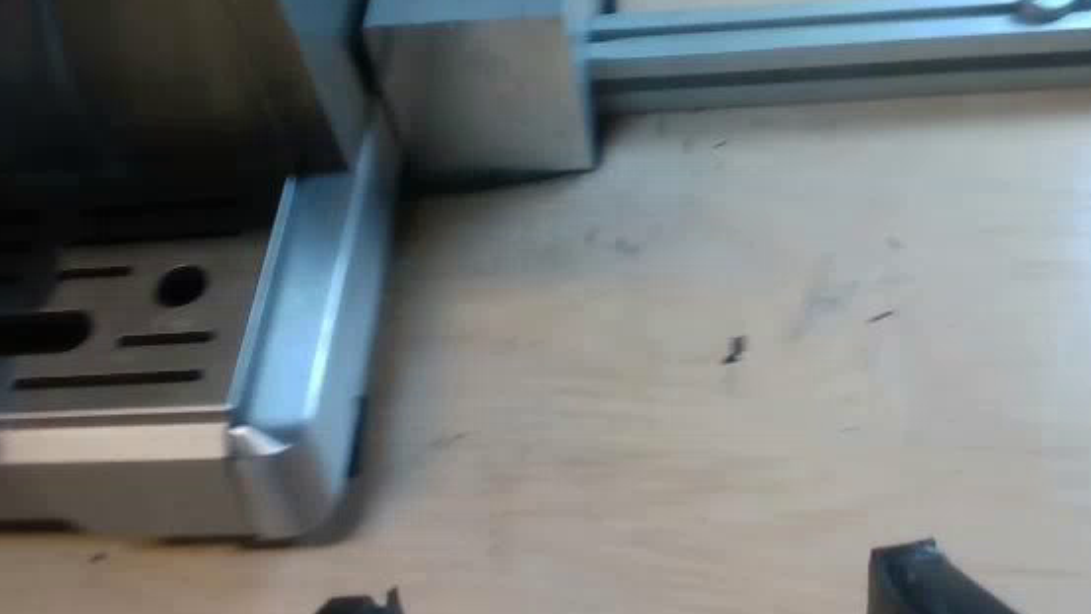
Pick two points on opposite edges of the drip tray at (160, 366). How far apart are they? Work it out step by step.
Physical size ≈ 12.3 cm
Edges: (172, 200), (172, 536)
Size in the image = 536 - 200 = 336 px
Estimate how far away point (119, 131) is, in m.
0.44
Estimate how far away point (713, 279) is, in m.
0.46
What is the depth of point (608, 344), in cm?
45.0
